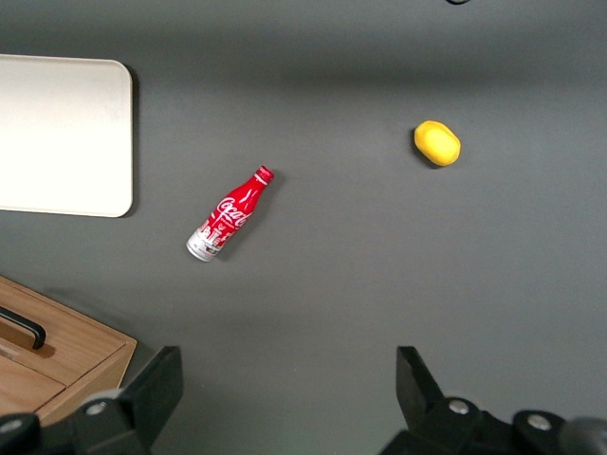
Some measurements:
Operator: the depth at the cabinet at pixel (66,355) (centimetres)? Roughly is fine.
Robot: 58 cm
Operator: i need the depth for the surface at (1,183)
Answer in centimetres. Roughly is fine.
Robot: 65 cm
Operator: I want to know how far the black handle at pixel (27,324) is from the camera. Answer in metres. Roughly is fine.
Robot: 0.57 m
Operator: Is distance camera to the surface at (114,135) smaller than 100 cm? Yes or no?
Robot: Yes
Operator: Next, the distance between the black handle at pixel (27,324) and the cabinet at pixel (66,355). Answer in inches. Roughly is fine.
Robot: 3 in
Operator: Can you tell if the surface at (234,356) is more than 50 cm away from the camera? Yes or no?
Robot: Yes
